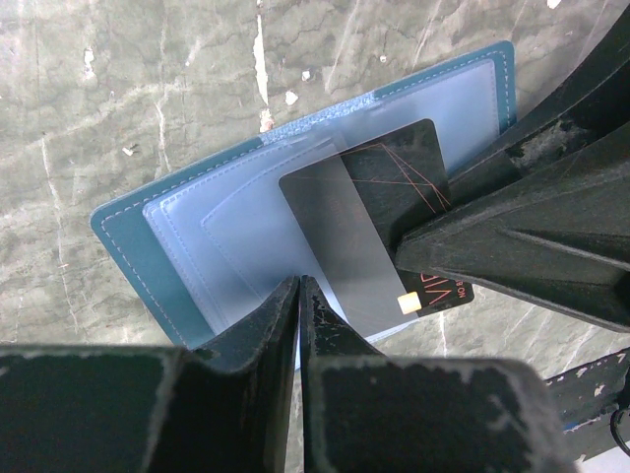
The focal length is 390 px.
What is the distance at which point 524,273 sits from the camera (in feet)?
0.432

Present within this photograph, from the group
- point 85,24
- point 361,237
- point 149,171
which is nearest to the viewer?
point 85,24

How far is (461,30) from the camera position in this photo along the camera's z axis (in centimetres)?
13.9

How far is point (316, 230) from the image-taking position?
0.460 ft

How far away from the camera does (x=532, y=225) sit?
119 millimetres

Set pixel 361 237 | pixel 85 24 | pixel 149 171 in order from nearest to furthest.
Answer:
pixel 85 24
pixel 149 171
pixel 361 237

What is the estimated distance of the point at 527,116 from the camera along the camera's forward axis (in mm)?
132

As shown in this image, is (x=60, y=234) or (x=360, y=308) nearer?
(x=60, y=234)

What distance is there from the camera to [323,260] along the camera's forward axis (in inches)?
5.83

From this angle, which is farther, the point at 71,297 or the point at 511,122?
the point at 511,122

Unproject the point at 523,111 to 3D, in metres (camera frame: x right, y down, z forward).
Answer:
(0.089, -0.054, 0.163)

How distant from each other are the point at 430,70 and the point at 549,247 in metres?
0.074

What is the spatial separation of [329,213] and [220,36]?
0.065 meters

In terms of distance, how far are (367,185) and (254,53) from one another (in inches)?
2.18

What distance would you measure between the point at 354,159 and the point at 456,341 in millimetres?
134

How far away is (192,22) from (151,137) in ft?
0.117

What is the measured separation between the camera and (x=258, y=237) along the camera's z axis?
137mm

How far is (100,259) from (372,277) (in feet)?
0.324

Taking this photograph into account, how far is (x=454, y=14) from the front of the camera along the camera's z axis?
13.6 cm

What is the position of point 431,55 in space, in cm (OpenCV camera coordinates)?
(4.3, -6.7, 13.9)

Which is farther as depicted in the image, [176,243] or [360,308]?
[360,308]

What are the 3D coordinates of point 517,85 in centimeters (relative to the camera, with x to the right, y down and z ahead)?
(8.4, -6.3, 15.7)

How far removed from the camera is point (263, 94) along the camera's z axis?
125mm
